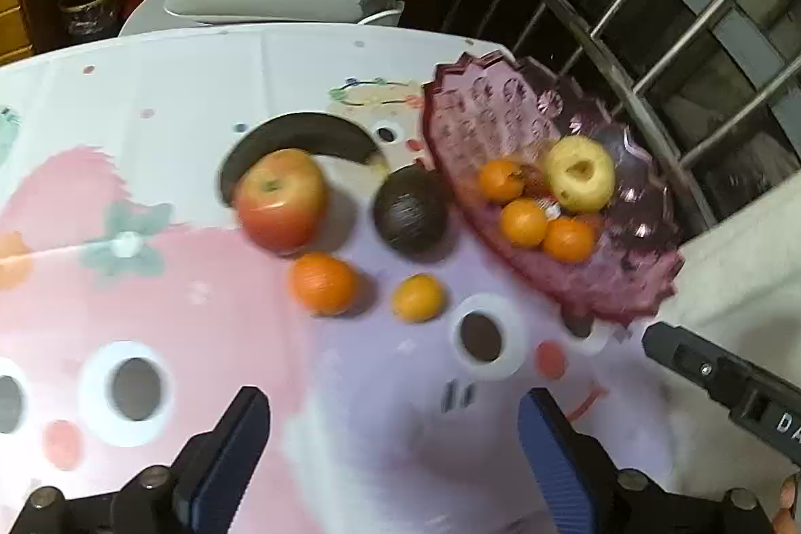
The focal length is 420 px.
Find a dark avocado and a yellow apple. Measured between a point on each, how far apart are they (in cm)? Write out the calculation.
Dark avocado: pixel (410, 212), depth ~ 27.2 cm
Yellow apple: pixel (581, 175), depth ~ 34.1 cm
Gap across the image ~ 16.8 cm
Depth gap = 34.1 - 27.2 = 6.9 cm
Distance = sqrt(gap across the image**2 + depth gap**2) = sqrt(16.8**2 + 6.9**2) = 18.2 cm
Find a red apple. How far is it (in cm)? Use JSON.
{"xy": [282, 197], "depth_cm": 24.5}
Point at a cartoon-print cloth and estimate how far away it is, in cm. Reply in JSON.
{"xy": [120, 437], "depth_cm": 21.1}
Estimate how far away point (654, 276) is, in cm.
31.2
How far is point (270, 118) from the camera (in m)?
0.330
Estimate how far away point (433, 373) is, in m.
0.286
